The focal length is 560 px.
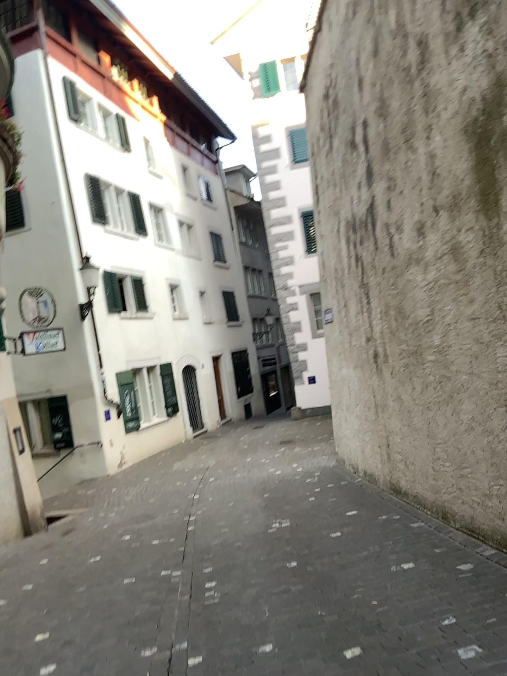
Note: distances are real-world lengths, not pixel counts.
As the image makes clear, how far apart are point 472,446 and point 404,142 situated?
264 cm

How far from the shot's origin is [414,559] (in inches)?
157

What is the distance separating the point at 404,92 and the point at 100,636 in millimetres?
4775

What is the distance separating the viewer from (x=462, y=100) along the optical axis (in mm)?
3758

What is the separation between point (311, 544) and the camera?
4.84 meters

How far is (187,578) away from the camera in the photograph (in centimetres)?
452

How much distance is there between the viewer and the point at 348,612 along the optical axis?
3.32 meters

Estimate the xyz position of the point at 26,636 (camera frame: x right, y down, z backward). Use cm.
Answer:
(-149, 202, -372)

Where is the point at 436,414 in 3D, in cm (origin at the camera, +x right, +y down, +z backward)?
(151, 69, -464)

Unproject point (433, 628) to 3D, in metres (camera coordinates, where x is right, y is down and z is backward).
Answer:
(0.93, 1.53, -2.89)

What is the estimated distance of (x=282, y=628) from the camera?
129 inches

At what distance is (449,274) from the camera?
4180mm

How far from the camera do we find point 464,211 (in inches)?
153

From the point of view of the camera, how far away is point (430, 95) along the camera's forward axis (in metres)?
4.30
